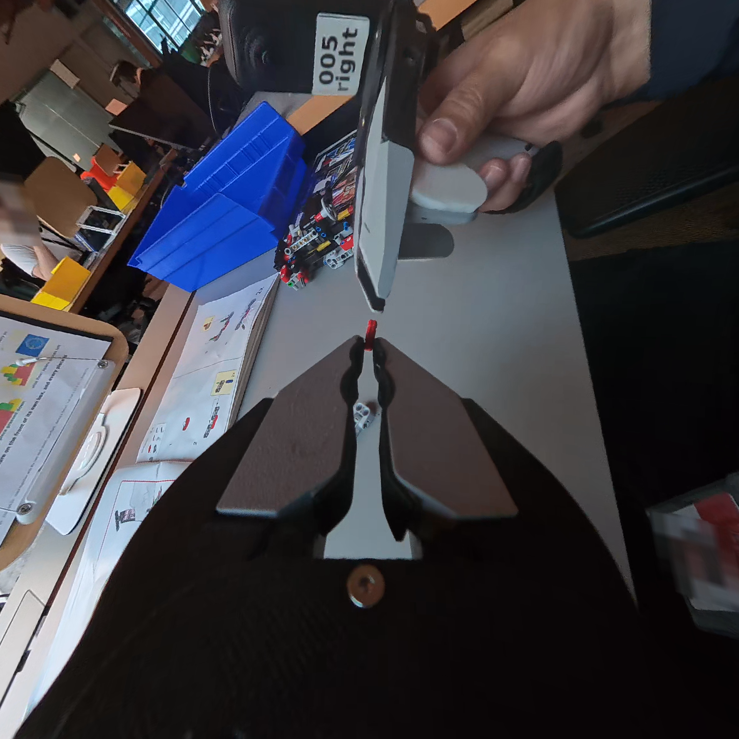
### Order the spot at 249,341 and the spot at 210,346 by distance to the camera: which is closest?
spot at 249,341

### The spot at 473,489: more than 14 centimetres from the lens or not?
No.

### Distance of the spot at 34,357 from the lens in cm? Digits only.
41.6

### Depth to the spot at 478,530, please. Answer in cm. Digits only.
6.2

